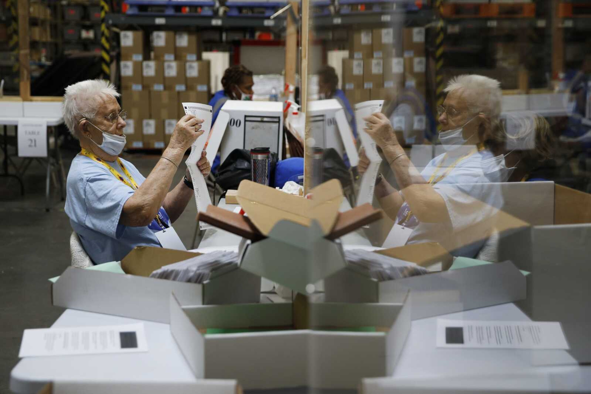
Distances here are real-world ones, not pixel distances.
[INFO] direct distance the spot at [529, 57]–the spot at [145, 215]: 1.7 metres
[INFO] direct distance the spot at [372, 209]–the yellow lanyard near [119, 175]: 1.5 metres
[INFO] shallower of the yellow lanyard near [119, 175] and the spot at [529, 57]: the spot at [529, 57]
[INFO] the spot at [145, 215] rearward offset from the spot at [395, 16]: 1.2 metres
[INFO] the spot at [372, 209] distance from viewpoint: 1.8 metres
